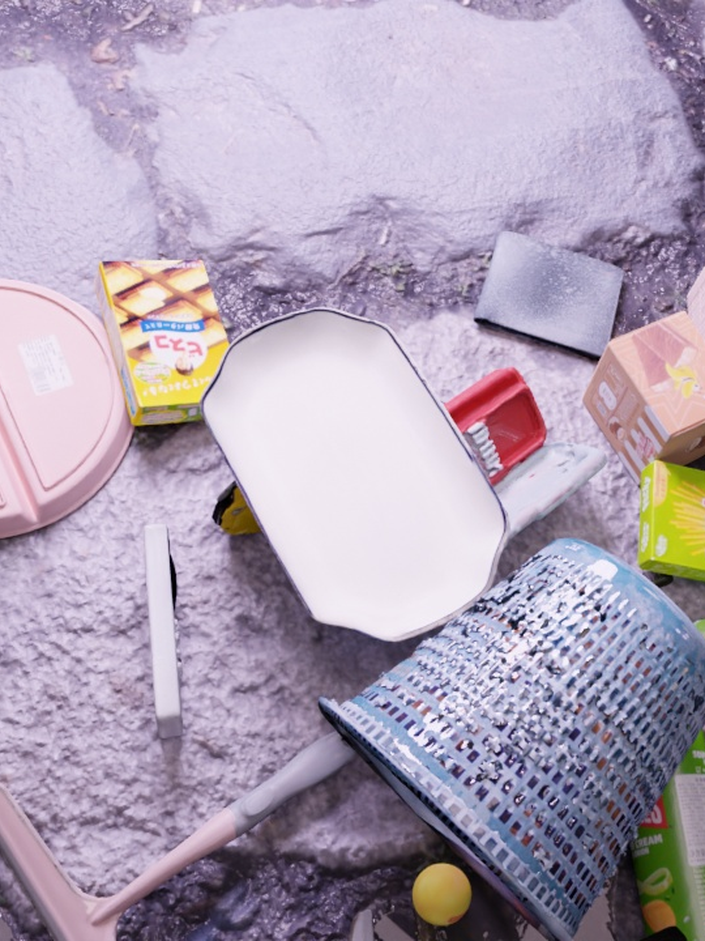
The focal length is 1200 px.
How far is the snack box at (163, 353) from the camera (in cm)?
96.1
